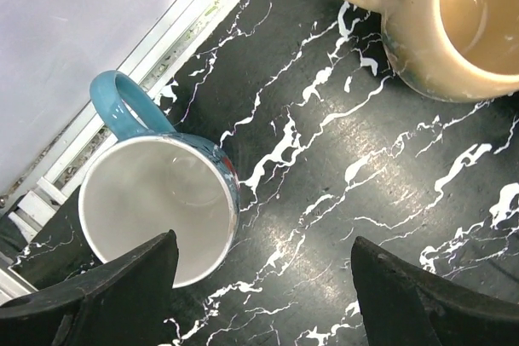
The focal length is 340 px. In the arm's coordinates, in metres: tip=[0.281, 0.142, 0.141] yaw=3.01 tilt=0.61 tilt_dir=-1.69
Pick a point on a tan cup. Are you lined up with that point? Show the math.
Tan cup: pixel (500, 44)
Spot straight below the gripper: (266, 183)
Gap right in the image: about 0.140 m
Gap up in the image: about 0.095 m
Image right, in the arm's axes = (cos(yaw), sin(yaw)) = (cos(3.01), sin(3.01)) = (-0.991, 0.131)
Image up, in the arm's axes = (-sin(yaw), cos(yaw)) = (-0.131, -0.991)
Move = gap right * image right + gap up * image up = 0.140 * (-0.991, 0.131) + 0.095 * (-0.131, -0.991) = (-0.151, -0.076) m
New position = tip + move = (0.281, 0.142) + (-0.151, -0.076) = (0.130, 0.066) m
Length of the move = sqrt((-0.151)^2 + (-0.076)^2) = 0.169 m
Lined up (within 0.02 m)? 0.169 >= 0.02, so no
